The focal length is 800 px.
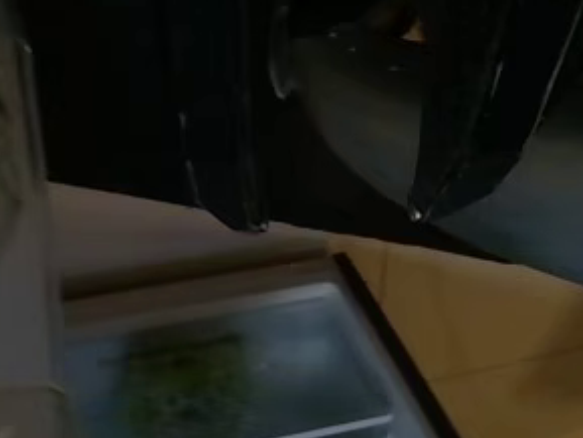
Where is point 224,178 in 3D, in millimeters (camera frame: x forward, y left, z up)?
(95, 8, 5)

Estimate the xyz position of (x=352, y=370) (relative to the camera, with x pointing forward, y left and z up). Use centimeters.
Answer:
(93.7, -7.1, -17.9)

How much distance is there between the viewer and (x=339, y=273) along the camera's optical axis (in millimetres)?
1037

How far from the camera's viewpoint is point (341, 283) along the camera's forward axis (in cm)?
101.3

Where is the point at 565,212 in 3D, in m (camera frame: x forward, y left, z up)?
(0.362, -0.122, 0.002)

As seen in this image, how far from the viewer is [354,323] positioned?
0.954m

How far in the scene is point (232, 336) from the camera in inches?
38.19

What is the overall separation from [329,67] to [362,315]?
48.4 cm

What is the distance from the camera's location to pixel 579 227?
36.0 centimetres

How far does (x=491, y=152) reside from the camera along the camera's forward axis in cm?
8.9

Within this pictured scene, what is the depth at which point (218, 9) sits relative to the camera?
73mm

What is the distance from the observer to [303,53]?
1.845 ft

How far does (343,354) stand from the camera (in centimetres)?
96.2
